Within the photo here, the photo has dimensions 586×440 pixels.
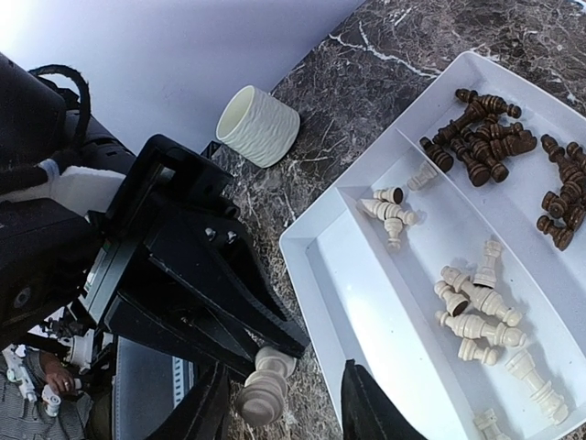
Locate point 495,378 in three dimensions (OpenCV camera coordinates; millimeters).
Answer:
(138, 103, 155)

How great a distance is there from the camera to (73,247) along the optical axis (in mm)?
78

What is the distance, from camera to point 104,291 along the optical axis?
118 mm

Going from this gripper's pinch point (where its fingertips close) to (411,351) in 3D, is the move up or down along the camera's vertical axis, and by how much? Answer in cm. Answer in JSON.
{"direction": "down", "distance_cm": 4.7}

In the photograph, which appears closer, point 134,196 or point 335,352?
point 134,196

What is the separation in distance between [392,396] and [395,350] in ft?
0.121

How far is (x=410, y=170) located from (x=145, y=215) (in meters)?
0.236

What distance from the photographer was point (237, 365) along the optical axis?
0.410ft

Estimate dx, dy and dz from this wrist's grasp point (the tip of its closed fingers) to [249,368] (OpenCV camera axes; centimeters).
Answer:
(-1.6, 1.3, 3.4)

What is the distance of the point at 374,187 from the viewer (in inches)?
11.72

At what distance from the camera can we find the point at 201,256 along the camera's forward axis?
0.115 meters

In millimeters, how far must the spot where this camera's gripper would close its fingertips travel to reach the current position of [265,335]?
27

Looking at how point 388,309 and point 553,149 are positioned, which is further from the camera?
point 388,309

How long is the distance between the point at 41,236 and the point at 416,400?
24.0cm

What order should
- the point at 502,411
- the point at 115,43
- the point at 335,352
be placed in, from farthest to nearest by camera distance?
the point at 115,43 → the point at 335,352 → the point at 502,411

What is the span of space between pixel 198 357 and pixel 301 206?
270 mm

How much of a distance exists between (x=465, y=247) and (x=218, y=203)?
0.179 meters

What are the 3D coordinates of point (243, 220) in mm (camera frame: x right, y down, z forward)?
(-62, 0, 465)

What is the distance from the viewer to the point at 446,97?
249 millimetres

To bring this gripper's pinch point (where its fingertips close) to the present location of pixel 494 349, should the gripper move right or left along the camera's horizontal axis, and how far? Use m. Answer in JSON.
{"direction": "right", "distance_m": 0.140}

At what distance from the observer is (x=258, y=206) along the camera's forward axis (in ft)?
1.464

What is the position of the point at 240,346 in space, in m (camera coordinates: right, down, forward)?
(-0.021, 0.059, 0.140)

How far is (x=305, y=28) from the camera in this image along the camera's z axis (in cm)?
51.8

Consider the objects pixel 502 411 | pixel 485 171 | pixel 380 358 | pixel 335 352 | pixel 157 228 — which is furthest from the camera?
pixel 335 352

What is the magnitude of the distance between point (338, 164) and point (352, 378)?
0.962 ft

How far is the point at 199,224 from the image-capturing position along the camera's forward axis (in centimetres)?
12.0

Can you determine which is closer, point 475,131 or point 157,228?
point 157,228
